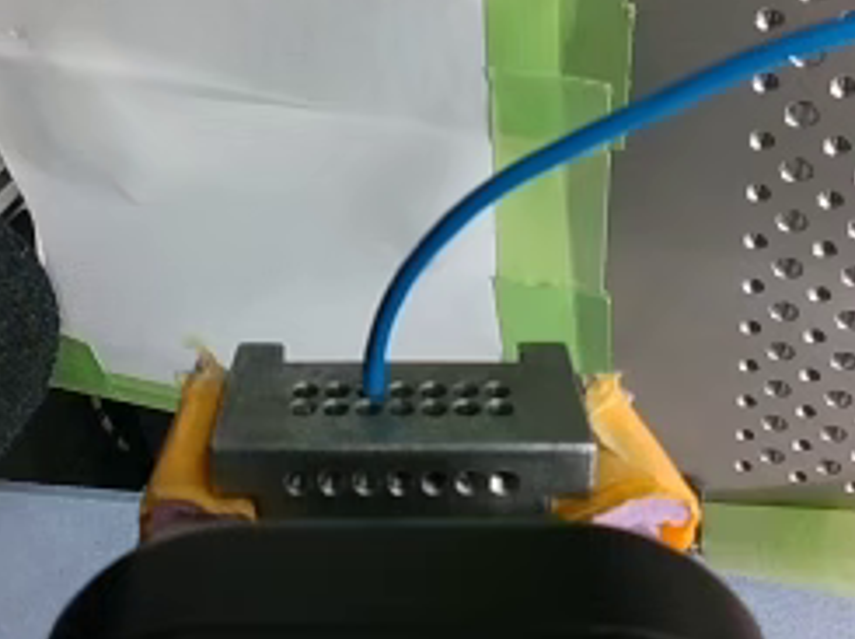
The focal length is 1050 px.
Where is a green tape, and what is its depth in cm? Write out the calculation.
Pixel: (821, 549)
Edge pixels: (804, 585), (809, 508)
Apparent size = √((809 - 804)² + (585 - 508)²) = 77 px
Physical size ≈ 3.3 cm
Depth = focal length · physical size / apparent size = 1050 · 3.3 / 77 = 45.0 cm
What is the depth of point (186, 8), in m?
0.372
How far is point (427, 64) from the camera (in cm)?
33.4
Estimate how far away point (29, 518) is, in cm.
55.9
